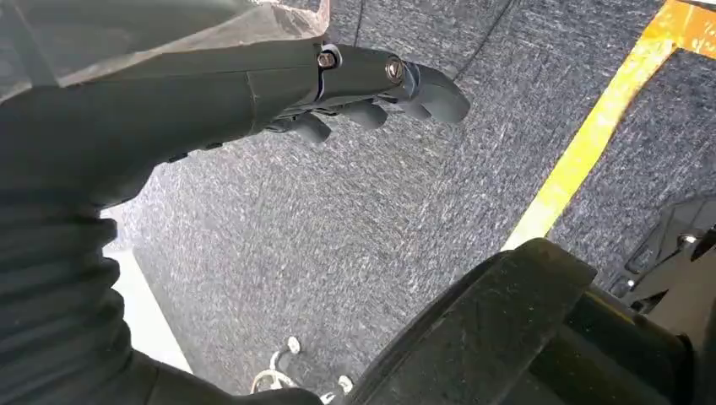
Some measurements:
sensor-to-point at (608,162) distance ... 19 inches.
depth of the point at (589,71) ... 19 inches.
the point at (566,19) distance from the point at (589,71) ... 3 inches.
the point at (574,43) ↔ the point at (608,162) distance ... 7 inches.
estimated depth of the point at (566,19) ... 19 inches.
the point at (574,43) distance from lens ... 19 inches.
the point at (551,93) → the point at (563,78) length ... 1 inch.
